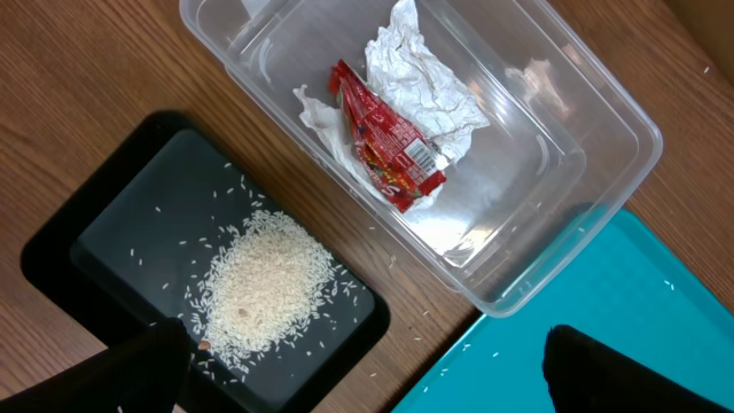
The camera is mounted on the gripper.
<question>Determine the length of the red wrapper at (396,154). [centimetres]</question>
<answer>13.0 cm.</answer>
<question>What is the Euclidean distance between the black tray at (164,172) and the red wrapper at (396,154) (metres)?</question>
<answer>0.212 m.</answer>
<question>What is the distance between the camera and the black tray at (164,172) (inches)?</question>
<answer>13.4 in.</answer>
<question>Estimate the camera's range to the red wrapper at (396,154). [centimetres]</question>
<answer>31.5 cm.</answer>
